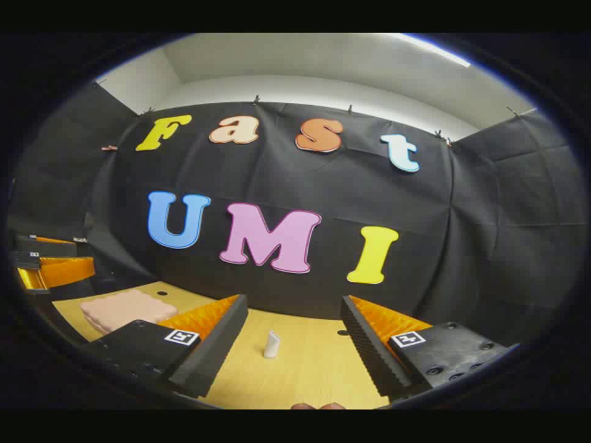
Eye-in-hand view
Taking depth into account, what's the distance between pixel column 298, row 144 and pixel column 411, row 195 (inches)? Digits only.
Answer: 22.9
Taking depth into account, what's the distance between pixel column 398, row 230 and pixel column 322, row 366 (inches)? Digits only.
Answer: 27.0
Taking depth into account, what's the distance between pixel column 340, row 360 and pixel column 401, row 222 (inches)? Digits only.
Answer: 27.0
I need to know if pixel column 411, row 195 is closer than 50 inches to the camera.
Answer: Yes.
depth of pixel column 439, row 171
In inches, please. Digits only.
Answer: 28.9
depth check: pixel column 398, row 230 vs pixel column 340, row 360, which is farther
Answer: pixel column 398, row 230
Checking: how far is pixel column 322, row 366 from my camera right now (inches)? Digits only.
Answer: 16.1
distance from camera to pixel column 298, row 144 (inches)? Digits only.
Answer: 30.8
